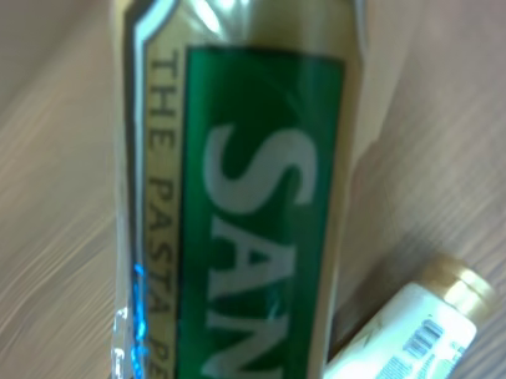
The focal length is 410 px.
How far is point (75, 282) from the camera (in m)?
0.357
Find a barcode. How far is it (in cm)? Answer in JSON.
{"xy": [426, 335], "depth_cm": 24.4}
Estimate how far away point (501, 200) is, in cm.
28.0
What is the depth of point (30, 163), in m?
0.379
